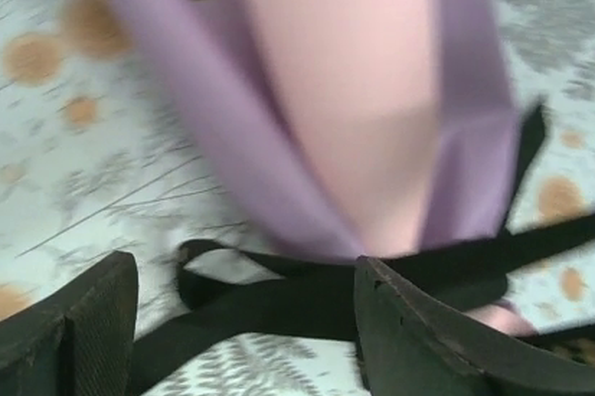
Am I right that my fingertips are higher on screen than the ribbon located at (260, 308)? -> Yes.
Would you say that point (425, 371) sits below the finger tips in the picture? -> Yes.
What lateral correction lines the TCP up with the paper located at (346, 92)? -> My estimate is 4.1 centimeters right.
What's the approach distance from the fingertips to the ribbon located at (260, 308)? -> Roughly 5.9 centimeters ahead of the tips.
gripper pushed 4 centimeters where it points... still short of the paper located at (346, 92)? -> Yes
